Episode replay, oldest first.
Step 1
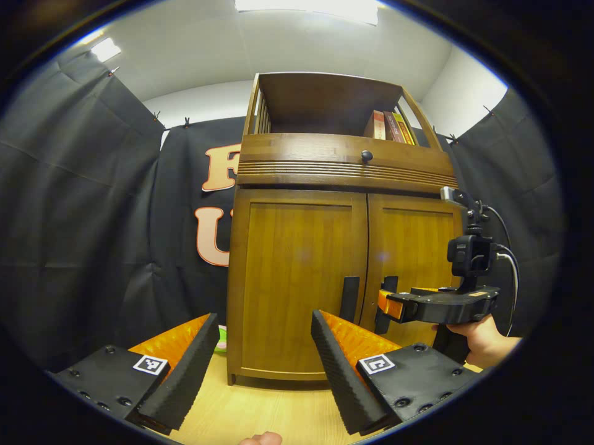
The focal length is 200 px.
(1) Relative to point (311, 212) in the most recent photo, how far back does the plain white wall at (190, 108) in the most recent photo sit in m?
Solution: 1.212 m
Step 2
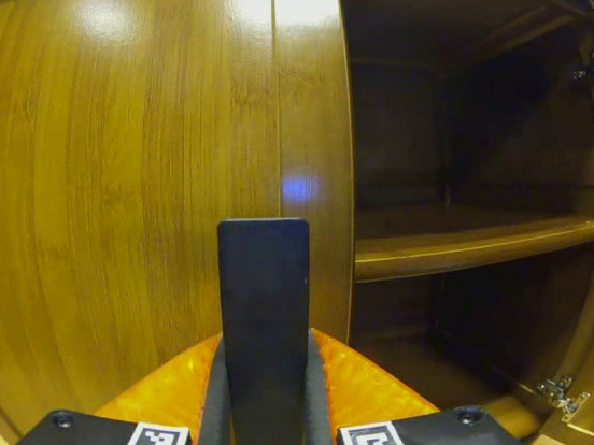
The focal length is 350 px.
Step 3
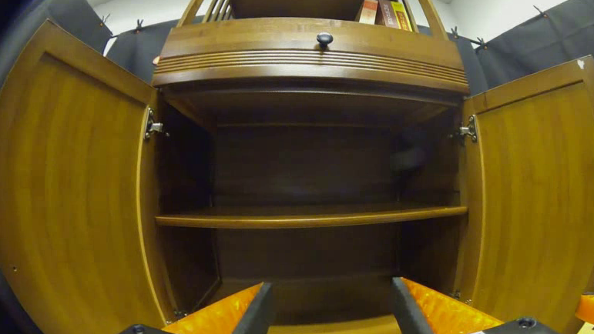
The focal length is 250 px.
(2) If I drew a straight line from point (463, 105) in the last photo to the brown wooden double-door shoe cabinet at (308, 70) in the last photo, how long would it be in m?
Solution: 0.297 m
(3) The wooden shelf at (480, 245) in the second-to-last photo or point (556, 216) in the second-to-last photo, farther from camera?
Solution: Point (556, 216) in the second-to-last photo
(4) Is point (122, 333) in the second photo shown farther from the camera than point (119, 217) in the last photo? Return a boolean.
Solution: False
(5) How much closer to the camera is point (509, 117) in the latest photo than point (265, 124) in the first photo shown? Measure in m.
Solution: 0.456 m
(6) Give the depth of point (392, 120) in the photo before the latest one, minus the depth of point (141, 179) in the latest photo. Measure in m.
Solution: 0.189 m
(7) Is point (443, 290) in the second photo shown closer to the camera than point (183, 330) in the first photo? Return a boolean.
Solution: False
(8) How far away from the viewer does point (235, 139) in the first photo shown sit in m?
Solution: 1.007 m
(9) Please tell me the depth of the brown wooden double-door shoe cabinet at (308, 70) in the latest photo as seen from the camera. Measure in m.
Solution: 0.368 m
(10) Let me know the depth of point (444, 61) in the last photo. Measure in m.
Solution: 0.382 m
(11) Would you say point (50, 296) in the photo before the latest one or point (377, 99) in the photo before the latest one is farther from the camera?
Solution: Point (377, 99) in the photo before the latest one
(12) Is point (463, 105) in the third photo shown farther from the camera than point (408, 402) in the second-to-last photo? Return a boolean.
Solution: True
